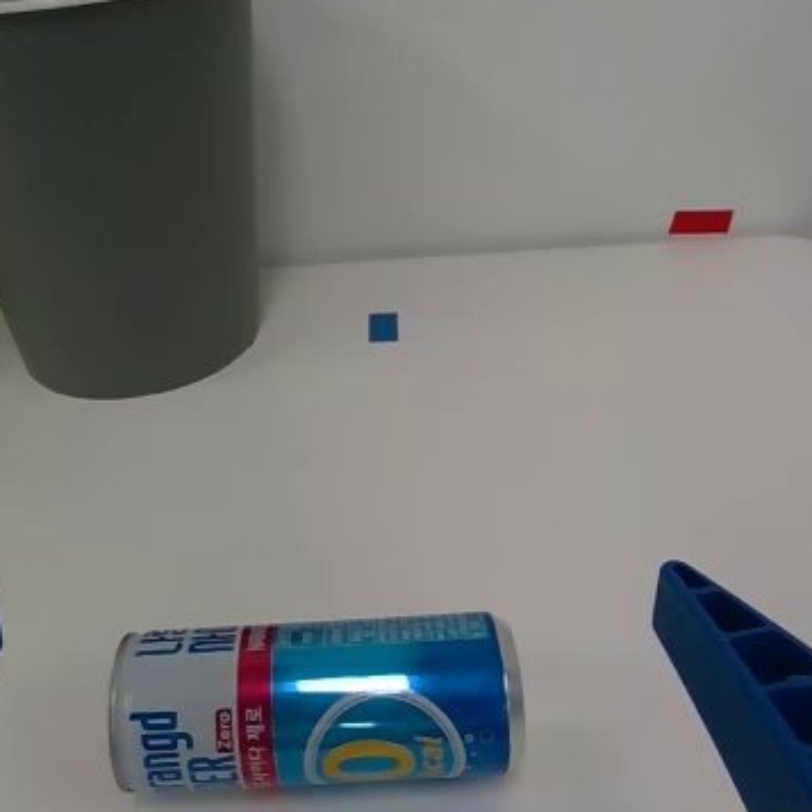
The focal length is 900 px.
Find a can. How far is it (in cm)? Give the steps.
Pixel: (317, 703)
Opposite edges: (110, 716), (521, 694)
Apparent span = sqrt((521 - 110)^2 + (716 - 694)^2) = 412 px
Physical span ≈ 13.3 cm
Depth = focal length * physical span / apparent span = 900 * 13.3 / 412 = 29.1 cm
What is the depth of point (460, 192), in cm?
65.5
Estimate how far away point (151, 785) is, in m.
0.292
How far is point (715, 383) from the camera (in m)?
0.498
